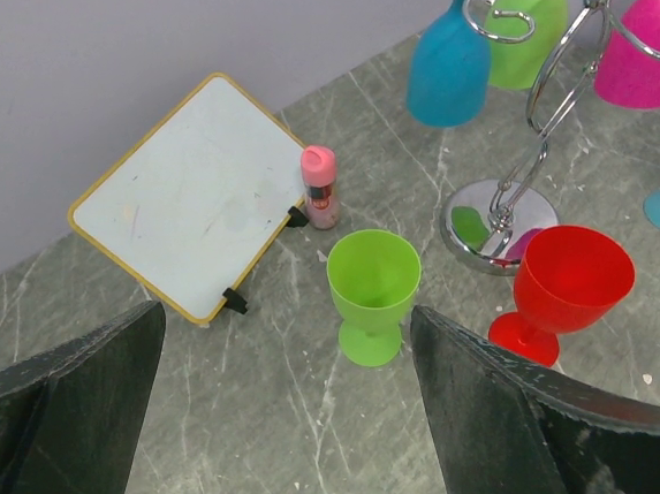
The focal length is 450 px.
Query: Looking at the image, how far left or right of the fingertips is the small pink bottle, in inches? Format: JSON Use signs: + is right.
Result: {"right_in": 1.1}
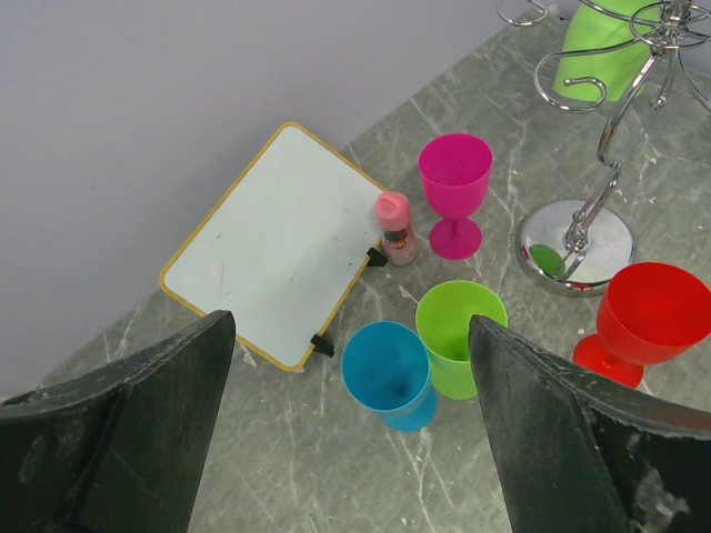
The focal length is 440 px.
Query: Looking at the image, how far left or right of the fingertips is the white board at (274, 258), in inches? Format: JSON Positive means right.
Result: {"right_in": -4.3}
